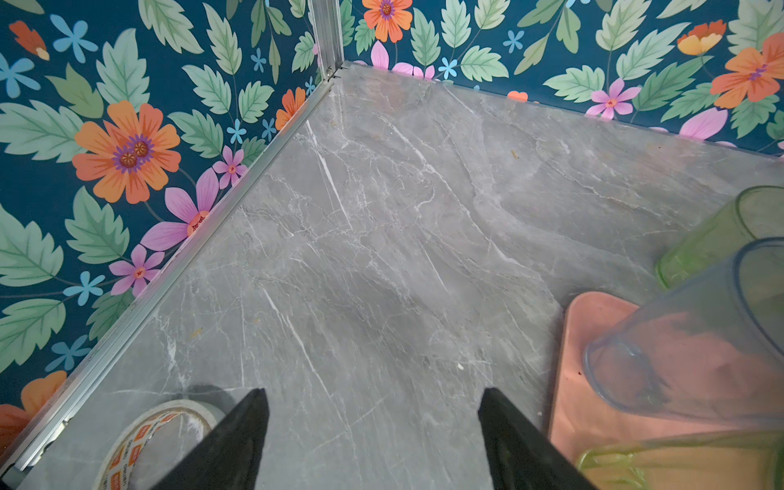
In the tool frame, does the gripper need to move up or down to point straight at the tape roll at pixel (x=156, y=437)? down
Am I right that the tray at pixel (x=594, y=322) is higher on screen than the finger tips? yes
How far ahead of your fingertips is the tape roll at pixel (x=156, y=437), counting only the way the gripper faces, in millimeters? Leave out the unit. 77
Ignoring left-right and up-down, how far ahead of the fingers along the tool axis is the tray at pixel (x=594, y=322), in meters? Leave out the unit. 0.138
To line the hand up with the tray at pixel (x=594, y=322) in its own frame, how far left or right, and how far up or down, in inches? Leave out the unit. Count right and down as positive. 8.3, 3.5
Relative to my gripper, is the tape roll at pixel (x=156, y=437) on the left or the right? left
